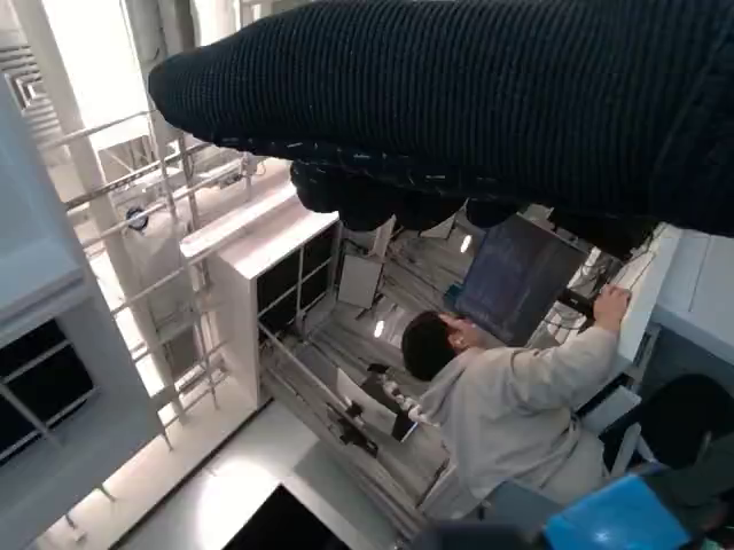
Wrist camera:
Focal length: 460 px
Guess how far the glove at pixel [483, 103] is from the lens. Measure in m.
0.061 meters
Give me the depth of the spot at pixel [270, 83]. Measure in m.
0.073 meters
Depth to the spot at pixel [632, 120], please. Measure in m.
0.054 meters
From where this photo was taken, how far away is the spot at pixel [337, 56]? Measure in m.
0.067 meters
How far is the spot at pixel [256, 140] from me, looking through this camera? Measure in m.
0.080 meters
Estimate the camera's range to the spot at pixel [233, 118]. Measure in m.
0.079 meters
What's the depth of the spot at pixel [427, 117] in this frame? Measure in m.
0.065 meters
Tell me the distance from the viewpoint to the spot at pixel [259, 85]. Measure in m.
0.074 meters
